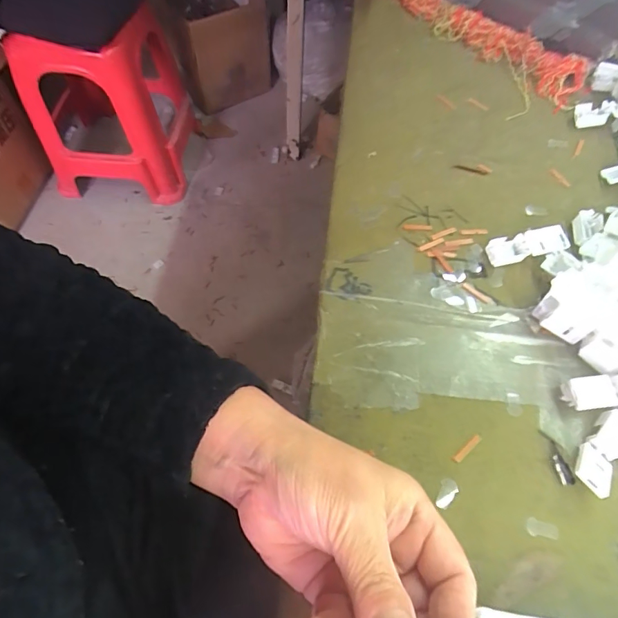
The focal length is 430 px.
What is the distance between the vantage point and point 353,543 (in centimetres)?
17.5

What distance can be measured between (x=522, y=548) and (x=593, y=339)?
5.43 inches

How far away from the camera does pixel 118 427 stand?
0.246m

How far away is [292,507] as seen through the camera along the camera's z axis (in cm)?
19.1

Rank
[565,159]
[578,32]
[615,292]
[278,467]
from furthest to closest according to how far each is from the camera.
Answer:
1. [578,32]
2. [565,159]
3. [615,292]
4. [278,467]

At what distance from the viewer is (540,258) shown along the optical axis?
0.315 m

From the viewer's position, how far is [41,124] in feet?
3.568

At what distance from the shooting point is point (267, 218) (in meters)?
1.289

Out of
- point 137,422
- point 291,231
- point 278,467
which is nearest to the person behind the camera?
point 278,467

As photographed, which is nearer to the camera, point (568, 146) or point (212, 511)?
point (212, 511)

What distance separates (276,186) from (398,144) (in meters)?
1.015

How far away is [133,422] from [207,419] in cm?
4.7

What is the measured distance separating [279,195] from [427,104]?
0.949 m

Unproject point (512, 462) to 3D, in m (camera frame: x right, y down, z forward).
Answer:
(0.122, 0.092, 0.257)

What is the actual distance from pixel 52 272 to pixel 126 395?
102mm

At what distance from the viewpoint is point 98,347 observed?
0.842ft

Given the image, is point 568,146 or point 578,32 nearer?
point 568,146

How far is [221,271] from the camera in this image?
47.95 inches

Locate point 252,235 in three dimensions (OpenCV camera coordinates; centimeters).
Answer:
(-16.5, -21.5, 126.1)

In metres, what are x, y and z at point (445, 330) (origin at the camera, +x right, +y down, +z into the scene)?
(0.094, 0.015, 0.297)

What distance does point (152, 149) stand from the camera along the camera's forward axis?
3.914 feet

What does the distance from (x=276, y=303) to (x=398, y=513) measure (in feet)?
3.304

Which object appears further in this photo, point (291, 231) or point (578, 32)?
point (291, 231)
